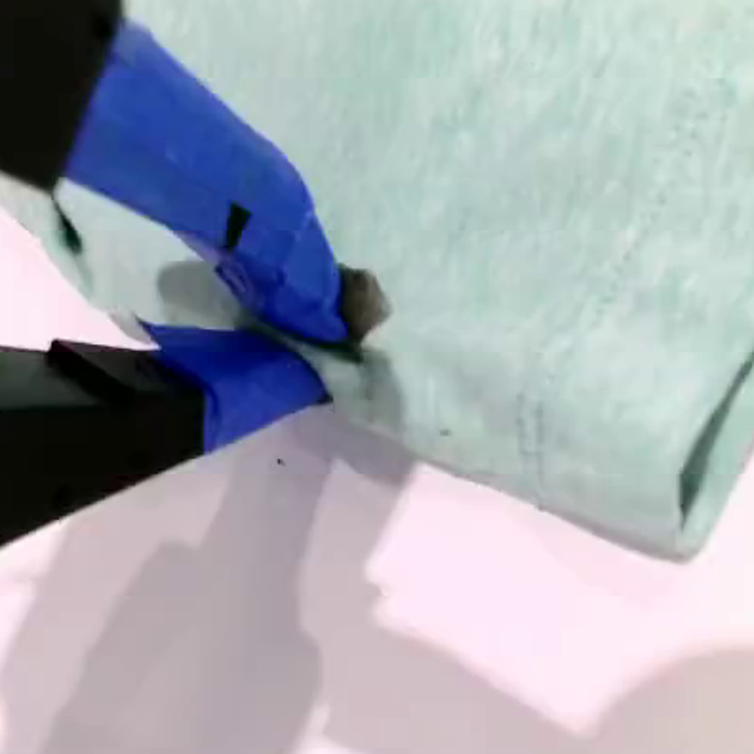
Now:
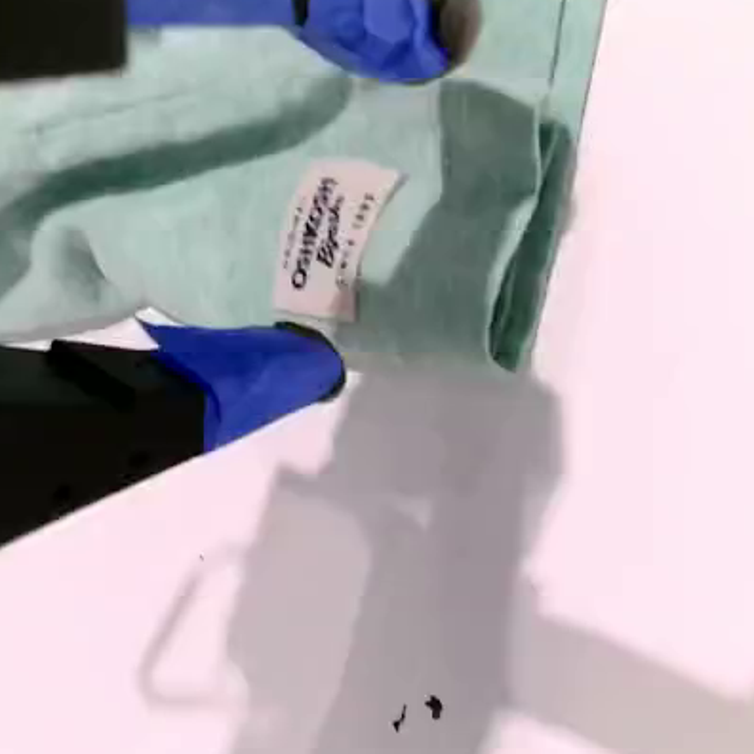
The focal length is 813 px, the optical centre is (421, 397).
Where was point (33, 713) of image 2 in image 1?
[6, 619]
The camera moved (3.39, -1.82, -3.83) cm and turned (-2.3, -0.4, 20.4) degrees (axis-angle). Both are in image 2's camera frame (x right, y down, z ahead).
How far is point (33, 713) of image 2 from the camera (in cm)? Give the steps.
Match in image 1: (6, 619)
Lens distortion: too large to triangulate
Depth ≈ 19.1 cm
